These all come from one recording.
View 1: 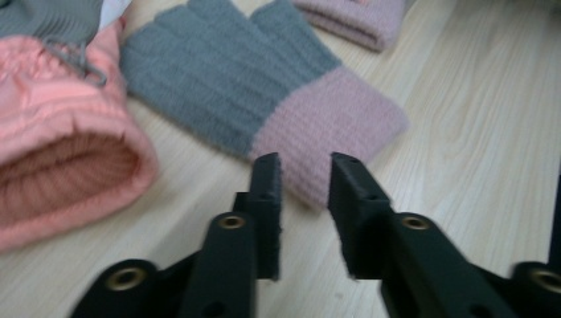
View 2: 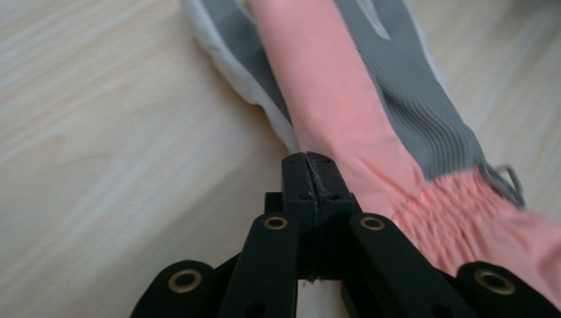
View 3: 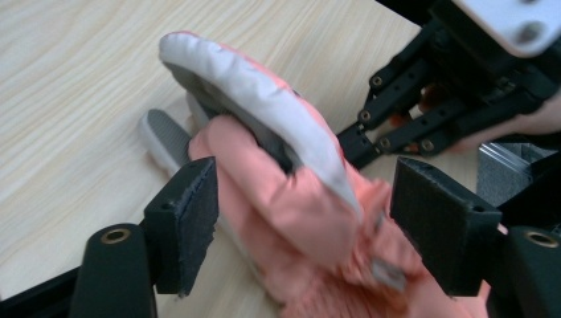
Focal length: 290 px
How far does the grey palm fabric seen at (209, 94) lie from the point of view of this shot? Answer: 174 mm.
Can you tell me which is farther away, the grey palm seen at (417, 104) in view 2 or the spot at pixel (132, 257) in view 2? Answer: The grey palm seen at (417, 104) in view 2.
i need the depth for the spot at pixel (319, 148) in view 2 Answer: 118 mm.
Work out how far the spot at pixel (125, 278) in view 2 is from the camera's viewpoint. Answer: 118 mm.
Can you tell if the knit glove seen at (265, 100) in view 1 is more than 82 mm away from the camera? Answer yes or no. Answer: Yes.
